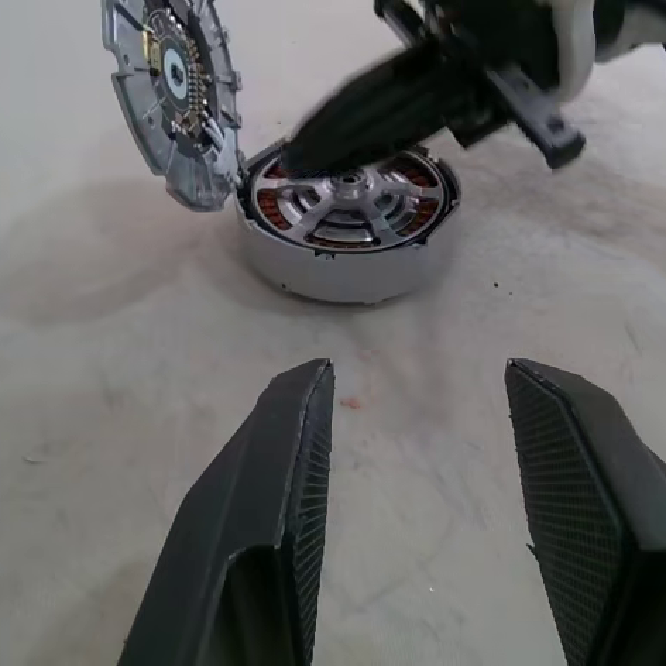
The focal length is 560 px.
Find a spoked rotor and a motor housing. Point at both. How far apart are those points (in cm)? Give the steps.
Spoked rotor: at (342, 209), depth: about 21.1 cm
Motor housing: at (342, 273), depth: about 19.7 cm
Gap across the image: about 2.6 cm
Depth gap = 21.1 - 19.7 = 1.4 cm
Straight-line distance = sqrt(gap across the image^2 + depth gap^2) = sqrt(2.6^2 + 1.4^2) = 3.0 cm
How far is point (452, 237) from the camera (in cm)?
22.5
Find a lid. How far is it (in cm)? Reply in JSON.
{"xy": [165, 88], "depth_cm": 14.5}
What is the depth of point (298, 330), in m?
0.20
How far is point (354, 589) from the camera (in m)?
0.14
